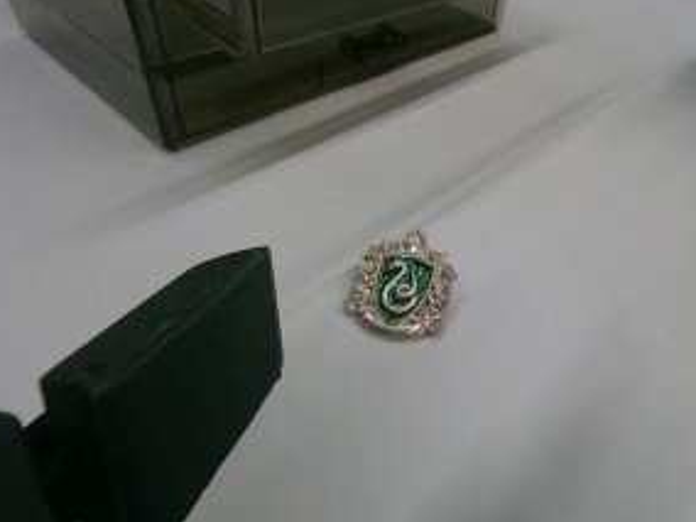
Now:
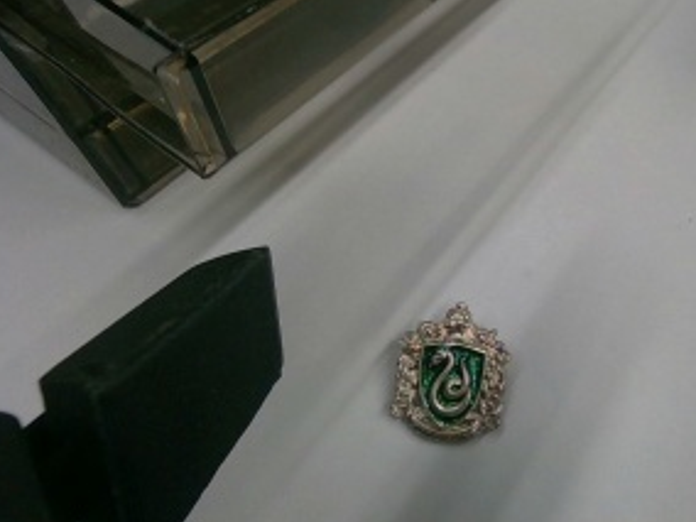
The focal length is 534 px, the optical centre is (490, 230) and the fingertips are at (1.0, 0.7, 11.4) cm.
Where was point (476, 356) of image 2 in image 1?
[426, 269]
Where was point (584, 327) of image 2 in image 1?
[528, 277]
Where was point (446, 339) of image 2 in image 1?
[403, 252]
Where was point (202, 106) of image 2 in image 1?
out of view
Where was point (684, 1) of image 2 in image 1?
[641, 82]
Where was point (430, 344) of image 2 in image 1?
[388, 255]
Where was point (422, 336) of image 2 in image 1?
[383, 250]
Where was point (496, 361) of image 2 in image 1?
[443, 276]
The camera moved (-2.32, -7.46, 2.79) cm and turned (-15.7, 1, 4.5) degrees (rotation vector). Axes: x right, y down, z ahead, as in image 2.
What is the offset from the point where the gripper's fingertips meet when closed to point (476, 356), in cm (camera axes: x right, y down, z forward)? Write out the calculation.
In image 1: (426, 269)
Lens distortion: small
Without the rotation = (426, 269) rotated by (15.7, -1, -4.5) degrees = (413, 127)
Shift in y = 127 - 356 = -229 px
Pixels from centre = 127 - 230 = -103 px
Depth = (focal length × move down - pixels from centre × move ahead) / shift = (534 × (-7.46) - (-103) × 2.79) / (-229) = (-3983.64 - (-287.37)) / (-229) = -3696.27 / (-229) = 16.1 cm
Right of the camera = (x - centre x) × depth / focal length = (476 - 490) × 16.1 / 534 = -0.4 cm
Down from the camera = (y - centre y) × depth / focal length = (356 - 230) × 16.1 / 534 = 3.8 cm
From the fingertips = (right, down, depth) - fingertips = (-0.4, 3.8, 16.1) - (1.0, 0.7, 11.4) = (-1.4, 3.1, 4.7) cm
Between the fingers? no
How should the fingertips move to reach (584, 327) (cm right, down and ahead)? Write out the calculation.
In image 1: (528, 277)
Lens distortion: small
Without the rotation = (528, 277) rotated by (15.7, -1, -4.5) degrees = (517, 127)
Shift in y = 127 - 327 = -200 px
Pixels from centre = 127 - 230 = -103 px
Depth = (focal length × move down - pixels from centre × move ahead) / shift = (534 × (-7.46) - (-103) × 2.79) / (-200) = (-3983.64 - (-287.37)) / (-200) = -3696.27 / (-200) = 18.5 cm
Right of the camera = (x - centre x) × depth / focal length = (584 - 490) × 18.5 / 534 = 3.3 cm
Down from the camera = (y - centre y) × depth / focal length = (327 - 230) × 18.5 / 534 = 3.4 cm
From the fingertips = (right, down, depth) - fingertips = (3.3, 3.4, 18.5) - (1.0, 0.7, 11.4) = (2.3, 2.7, 7.1) cm
Between the fingers? no
